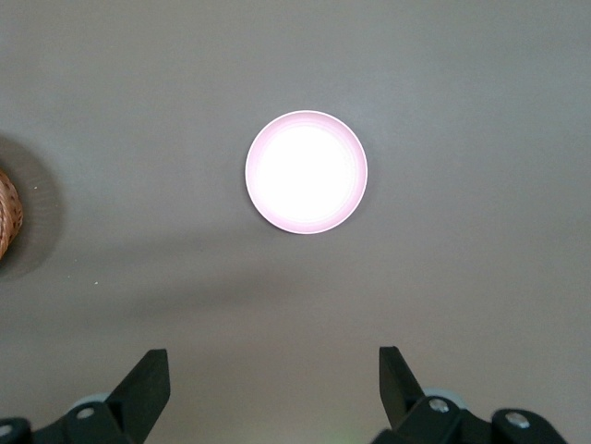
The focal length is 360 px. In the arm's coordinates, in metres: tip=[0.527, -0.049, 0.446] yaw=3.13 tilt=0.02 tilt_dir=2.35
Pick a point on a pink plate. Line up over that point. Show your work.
Pink plate: pixel (307, 164)
Spot straight below the gripper: (285, 226)
Gap right in the picture ≈ 0.037 m
Gap up in the picture ≈ 0.101 m
Picture right, in the arm's axes = (cos(yaw), sin(yaw)) = (cos(3.13), sin(3.13)) = (-1.000, 0.012)
Picture up, in the arm's axes = (-sin(yaw), cos(yaw)) = (-0.012, -1.000)
Move = gap right × picture right + gap up × picture up = 0.037 × (-1.000, 0.012) + 0.101 × (-0.012, -1.000) = (-0.038, -0.101) m
New position = tip + move = (0.527, -0.049) + (-0.038, -0.101) = (0.489, -0.150) m
Length of the move = √((-0.038)² + (-0.101)²) = 0.108 m
Already lined up (within 0.02 m)? 0.108 ≥ 0.02, so no
